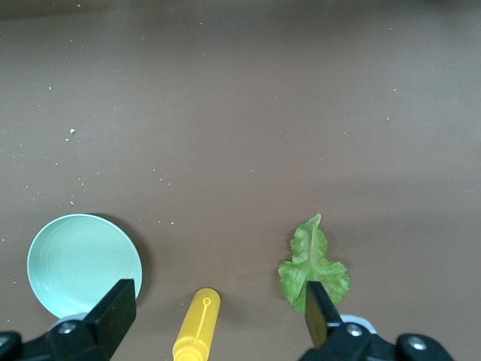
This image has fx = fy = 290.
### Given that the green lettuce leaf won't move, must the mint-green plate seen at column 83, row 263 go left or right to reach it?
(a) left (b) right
b

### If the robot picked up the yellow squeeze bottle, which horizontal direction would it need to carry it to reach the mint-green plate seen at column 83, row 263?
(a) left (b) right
a

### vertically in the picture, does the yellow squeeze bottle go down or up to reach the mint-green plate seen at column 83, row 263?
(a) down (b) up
b

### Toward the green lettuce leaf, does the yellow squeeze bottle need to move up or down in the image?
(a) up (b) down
a

